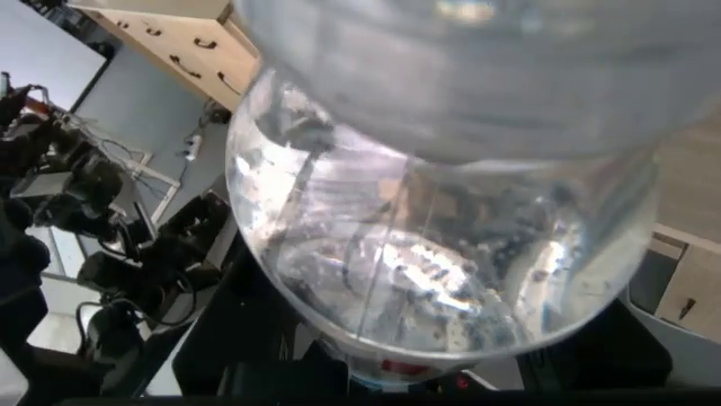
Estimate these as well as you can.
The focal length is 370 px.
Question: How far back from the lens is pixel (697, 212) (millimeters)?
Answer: 449

